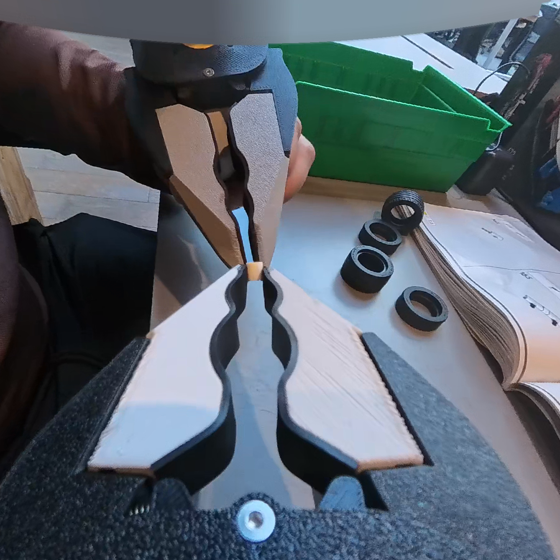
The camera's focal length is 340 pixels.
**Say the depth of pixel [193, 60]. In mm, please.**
about 188 millimetres

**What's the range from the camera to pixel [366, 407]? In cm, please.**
about 7.5 centimetres

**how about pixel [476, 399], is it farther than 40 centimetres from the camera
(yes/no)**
no

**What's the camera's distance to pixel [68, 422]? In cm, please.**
about 6.6 centimetres

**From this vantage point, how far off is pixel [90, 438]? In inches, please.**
about 2.5 inches

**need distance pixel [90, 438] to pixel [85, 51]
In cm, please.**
about 33.5 centimetres

